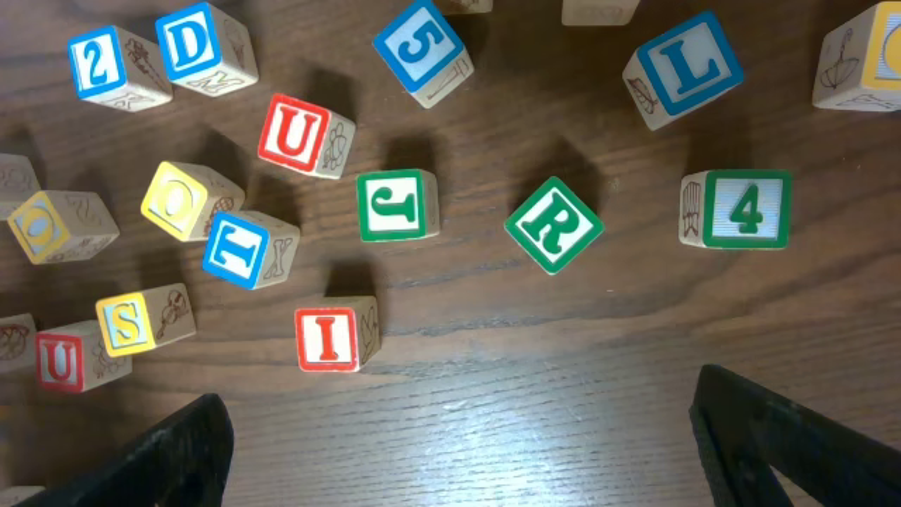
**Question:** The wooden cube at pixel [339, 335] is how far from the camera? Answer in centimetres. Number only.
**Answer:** 20.7

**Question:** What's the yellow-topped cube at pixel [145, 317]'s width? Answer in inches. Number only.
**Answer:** 1.1

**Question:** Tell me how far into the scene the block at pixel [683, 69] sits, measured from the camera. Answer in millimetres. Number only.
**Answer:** 173

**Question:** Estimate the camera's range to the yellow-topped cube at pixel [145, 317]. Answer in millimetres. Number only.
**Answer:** 227

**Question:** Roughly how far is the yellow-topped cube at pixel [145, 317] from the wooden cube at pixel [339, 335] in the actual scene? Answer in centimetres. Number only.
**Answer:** 10.4

